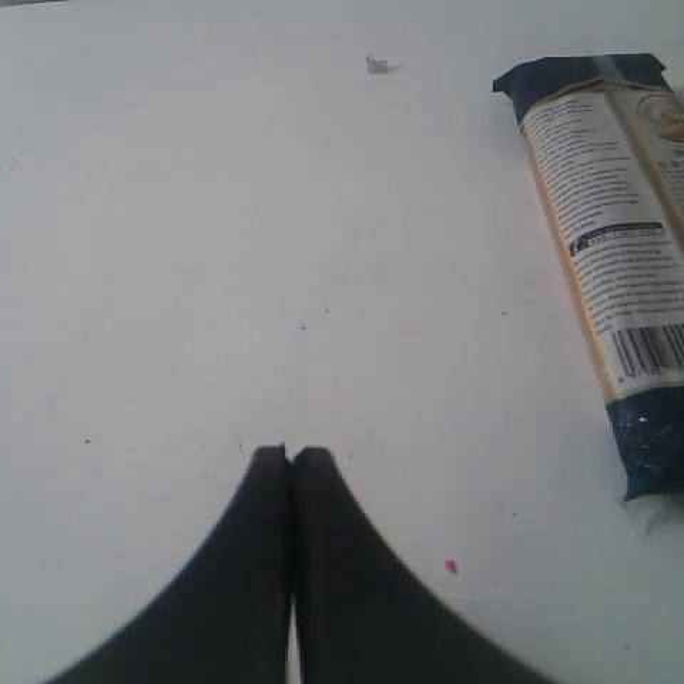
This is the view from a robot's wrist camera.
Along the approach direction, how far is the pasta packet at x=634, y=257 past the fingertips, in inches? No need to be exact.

~8 in.

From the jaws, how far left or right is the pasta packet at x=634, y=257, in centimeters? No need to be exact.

16 cm right.

